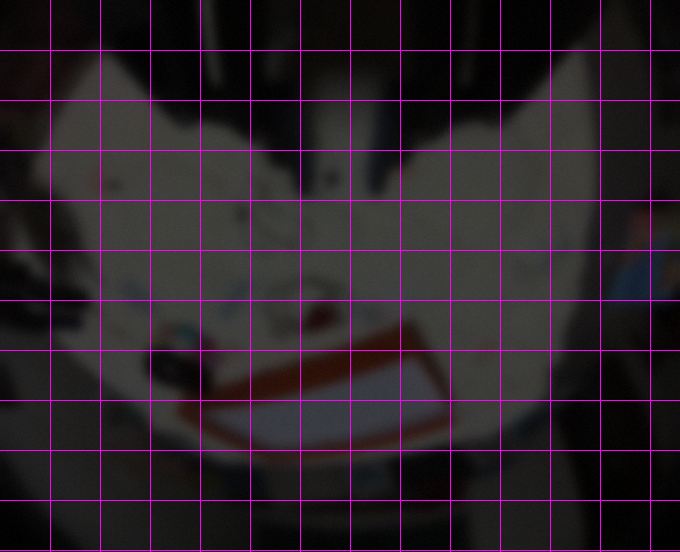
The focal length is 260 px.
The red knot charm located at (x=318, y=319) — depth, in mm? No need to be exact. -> 175
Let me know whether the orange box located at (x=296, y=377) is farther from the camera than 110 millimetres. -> Yes
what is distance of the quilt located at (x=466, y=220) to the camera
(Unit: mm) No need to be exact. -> 138
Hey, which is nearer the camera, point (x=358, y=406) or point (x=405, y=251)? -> point (x=405, y=251)
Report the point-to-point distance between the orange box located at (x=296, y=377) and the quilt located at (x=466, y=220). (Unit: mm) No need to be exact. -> 176
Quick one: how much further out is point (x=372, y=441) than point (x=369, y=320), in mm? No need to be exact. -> 98
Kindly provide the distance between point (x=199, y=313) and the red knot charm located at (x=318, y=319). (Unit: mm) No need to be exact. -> 94
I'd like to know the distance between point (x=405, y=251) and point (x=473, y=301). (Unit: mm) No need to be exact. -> 77
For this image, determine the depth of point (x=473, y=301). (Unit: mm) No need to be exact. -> 176
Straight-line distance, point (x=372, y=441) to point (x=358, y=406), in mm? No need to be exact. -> 88
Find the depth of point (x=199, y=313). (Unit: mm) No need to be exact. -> 177
